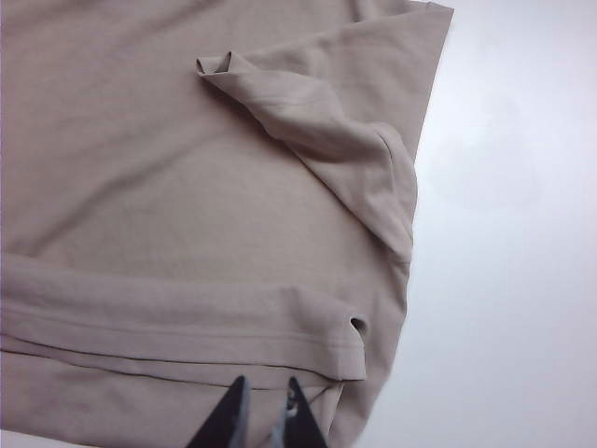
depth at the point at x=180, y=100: 355 mm
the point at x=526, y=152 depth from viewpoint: 342 mm
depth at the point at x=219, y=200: 345 mm
